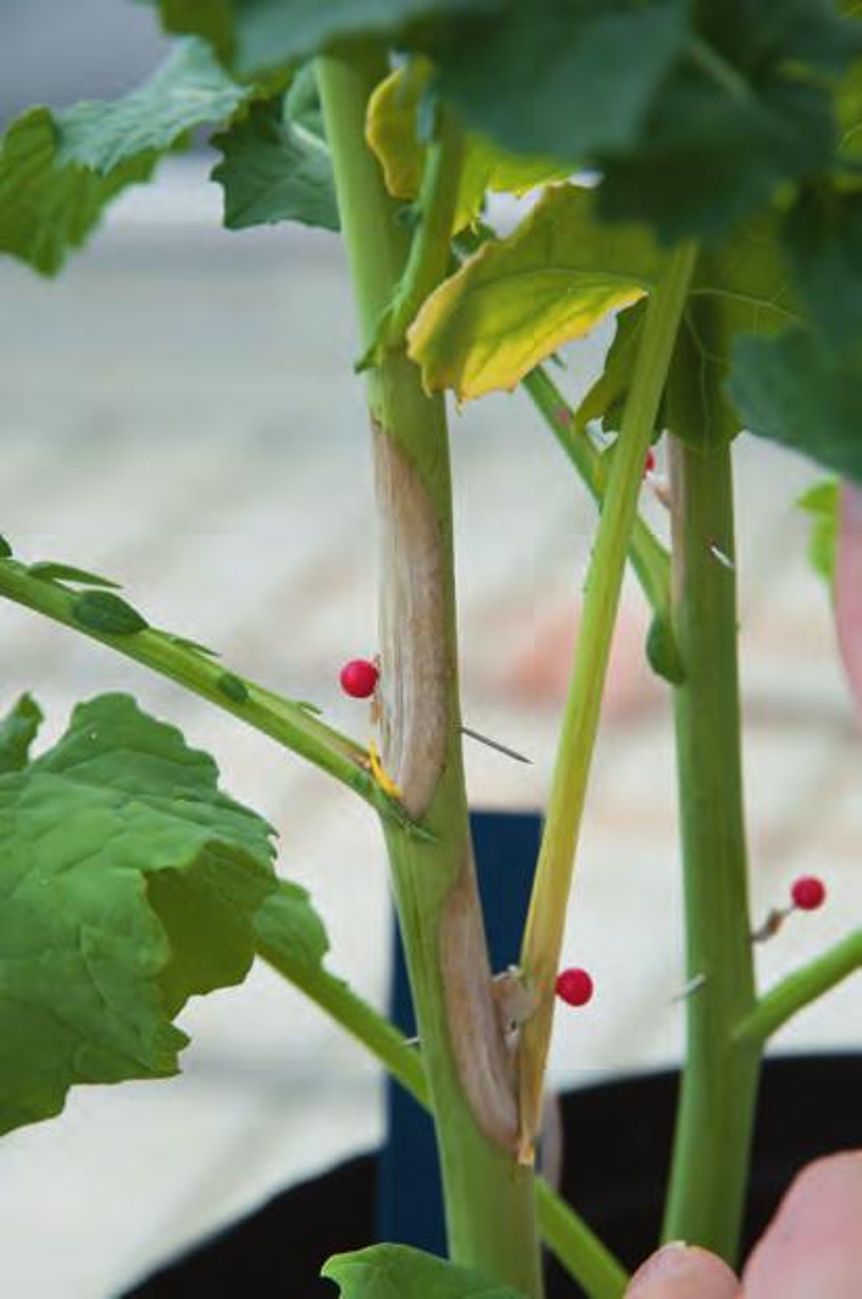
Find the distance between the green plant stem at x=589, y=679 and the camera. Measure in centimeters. 49 cm.
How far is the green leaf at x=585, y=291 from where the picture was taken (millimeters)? 496 mm.
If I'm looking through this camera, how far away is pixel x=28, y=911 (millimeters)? 489 mm.
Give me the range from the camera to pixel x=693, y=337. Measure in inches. 20 in.
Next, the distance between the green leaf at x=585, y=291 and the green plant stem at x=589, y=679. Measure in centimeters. 5 cm.
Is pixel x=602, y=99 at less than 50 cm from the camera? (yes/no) Yes.
